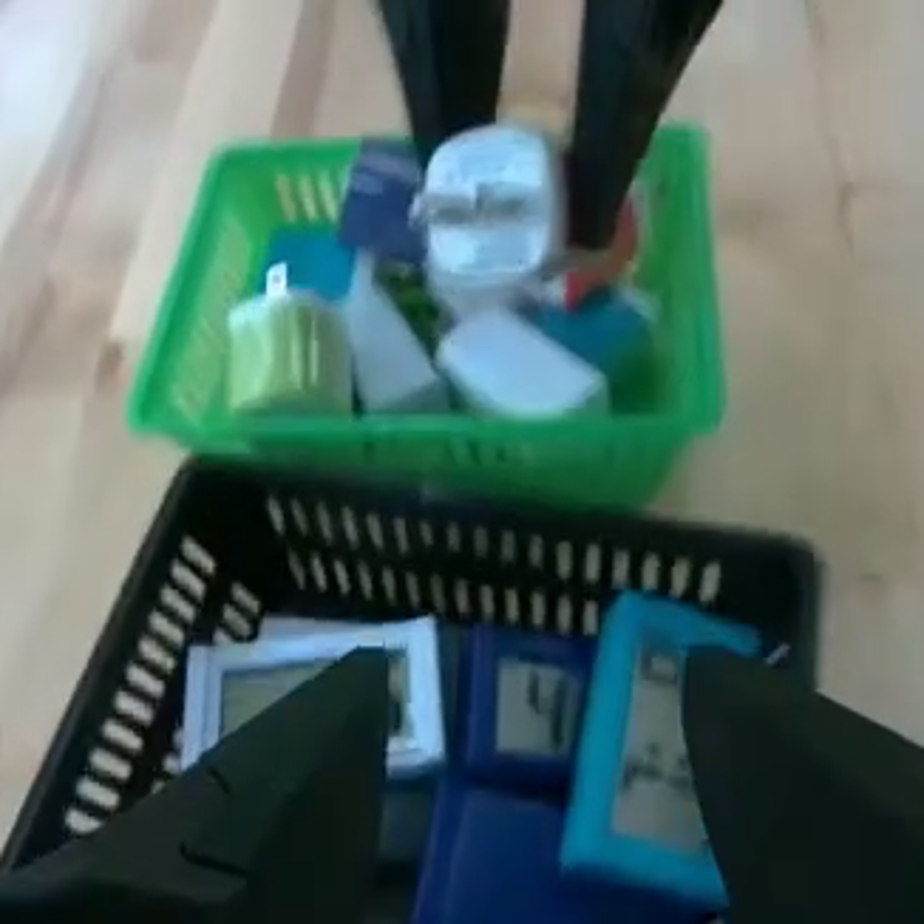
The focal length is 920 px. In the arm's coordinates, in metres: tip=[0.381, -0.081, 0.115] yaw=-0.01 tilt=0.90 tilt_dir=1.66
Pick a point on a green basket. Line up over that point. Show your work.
Green basket: pixel (585, 457)
Where the gripper would land: (565, 843)
Offset right in the picture ≈ 0.011 m
Offset up in the picture ≈ 0.094 m
Picture right, in the arm's axes = (cos(yaw), sin(yaw)) = (cos(-0.01), sin(-0.01)) = (1.000, -0.010)
Picture up, in the arm's axes = (-sin(yaw), cos(yaw)) = (0.010, 1.000)
Move = offset right × picture right + offset up × picture up = 0.011 × (1.000, -0.010) + 0.094 × (0.010, 1.000) = (0.012, 0.094) m
New position = tip + move = (0.381, -0.081) + (0.012, 0.094) = (0.393, 0.013) m
Distance to move = √(0.012² + 0.094²) = 0.095 m
Lined up already (within 0.02 m)? 0.095 ≥ 0.02, so no
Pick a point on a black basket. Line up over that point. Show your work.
Black basket: pixel (296, 542)
Where the gripper would land: (565, 843)
Offset right in the picture ≈ -0.067 m
Offset up in the picture ≈ 0.081 m
Picture right, in the arm's axes = (cos(yaw), sin(yaw)) = (cos(-0.01), sin(-0.01)) = (1.000, -0.010)
Picture up, in the arm's axes = (-sin(yaw), cos(yaw)) = (0.010, 1.000)
Move = offset right × picture right + offset up × picture up = -0.067 × (1.000, -0.010) + 0.081 × (0.010, 1.000) = (-0.066, 0.082) m
New position = tip + move = (0.381, -0.081) + (-0.066, 0.082) = (0.315, 0.001) m
Distance to move = √((-0.066)² + 0.082²) = 0.105 m
Lined up already (within 0.02 m)? 0.105 ≥ 0.02, so no
